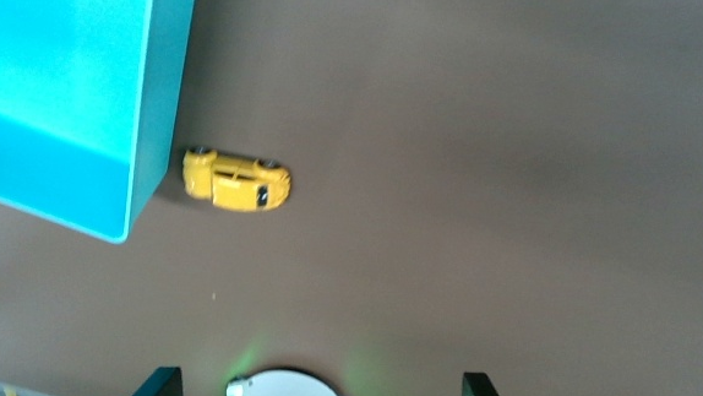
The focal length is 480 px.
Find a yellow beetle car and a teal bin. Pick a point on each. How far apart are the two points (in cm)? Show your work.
Yellow beetle car: pixel (239, 183), depth ~ 44.6 cm
Teal bin: pixel (75, 7), depth ~ 40.4 cm
Offset across the image ~ 19.8 cm
Depth offset = 44.6 - 40.4 = 4.2 cm
Straight-line distance = sqrt(offset across the image**2 + depth offset**2) = sqrt(19.8**2 + 4.2**2) = 20.2 cm
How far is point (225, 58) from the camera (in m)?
0.412
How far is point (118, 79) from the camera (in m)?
0.437
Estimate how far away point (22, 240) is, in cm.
56.8
